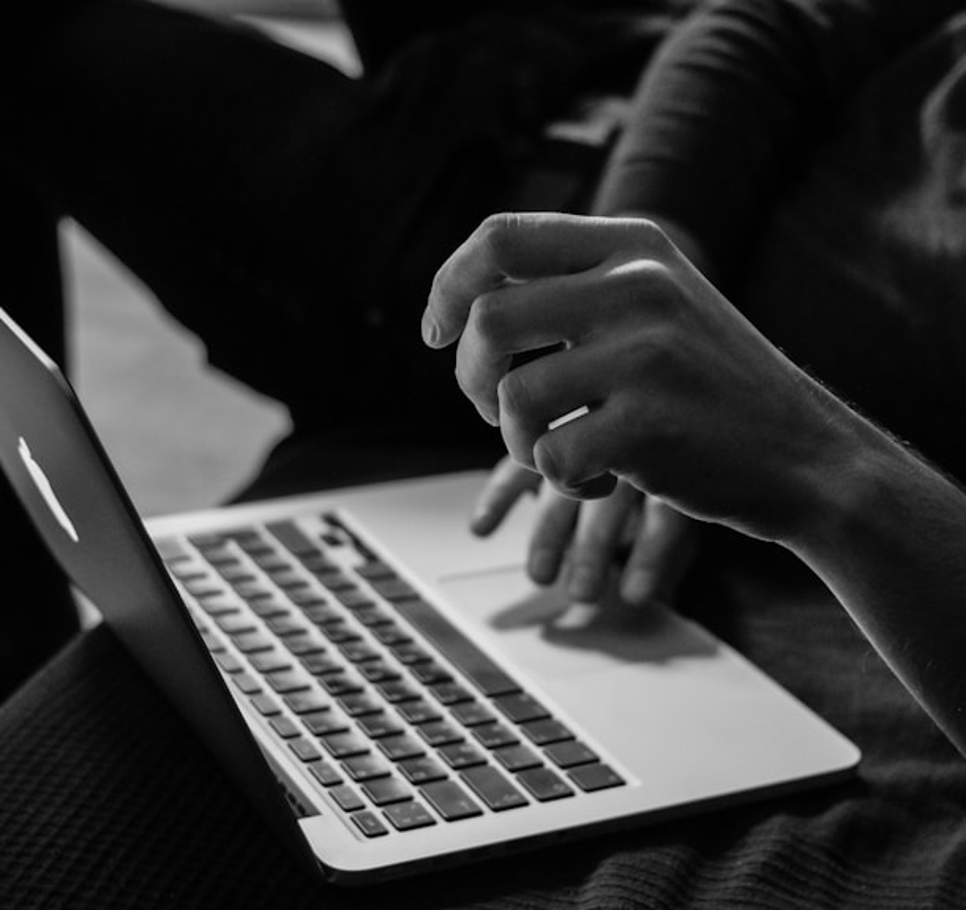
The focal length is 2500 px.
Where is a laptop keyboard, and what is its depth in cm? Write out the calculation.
Pixel: (371, 680)
Endpoints: (166, 537), (551, 800)
Apparent span = √((551 − 166)² + (800 − 537)²) = 466 px
Real span ≈ 22.4 cm
Distance from the camera = focal length × real span / apparent span = 2500 × 22.4 / 466 = 120.2 cm
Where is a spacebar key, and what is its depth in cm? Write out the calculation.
Pixel: (456, 648)
Endpoints: (398, 601), (509, 694)
Apparent span = √((509 − 398)² + (694 − 601)²) = 145 px
Real span ≈ 7.2 cm
Distance from the camera = focal length × real span / apparent span = 2500 × 7.2 / 145 = 124.1 cm
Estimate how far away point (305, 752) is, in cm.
113.6
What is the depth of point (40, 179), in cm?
168.0
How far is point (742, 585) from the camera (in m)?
1.390
